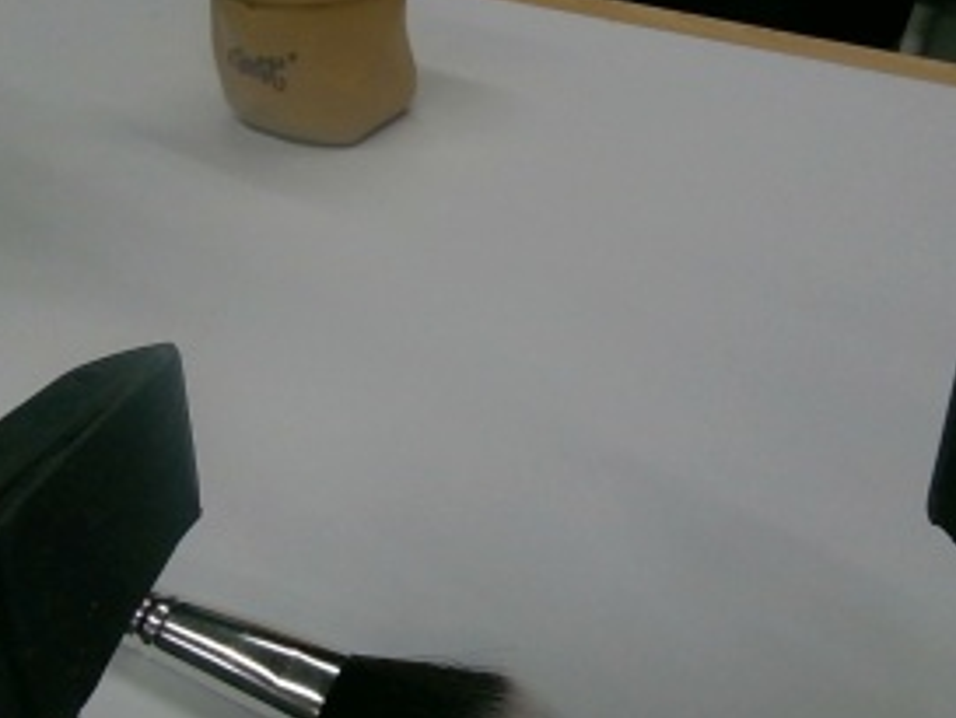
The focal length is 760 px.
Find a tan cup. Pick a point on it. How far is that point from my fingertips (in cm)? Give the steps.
Where the fingertips would meet: pixel (553, 383), depth ≈ 11.2 cm
Tan cup: pixel (309, 33), depth ≈ 28.5 cm
Forward = object depth - fingertip depth = 28.5 - 11.2 = 17.3 cm
Right of the fingertips ≈ -7.7 cm
Down from the fingertips ≈ -12.1 cm
Straight-line distance = √(forward² + right² + down²) = √(17.3² + (-7.7)² + (-12.1)²) = 22.5 cm
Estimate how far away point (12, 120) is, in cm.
34.3
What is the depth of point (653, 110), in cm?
34.2
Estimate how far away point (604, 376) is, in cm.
21.1
